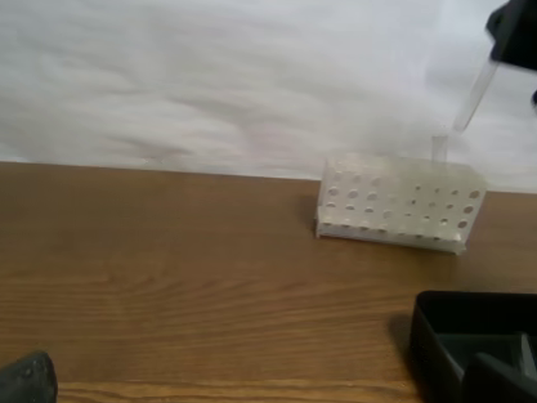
**Estimate how far the white rack near 398,202 sits to the left or right of the gripper tips. (Unit: cm) Count right as positive.**
14.2

**How far forward along the gripper's axis does the white rack near 398,202 sit relative to the gripper's fingertips (cm)?**
38.3

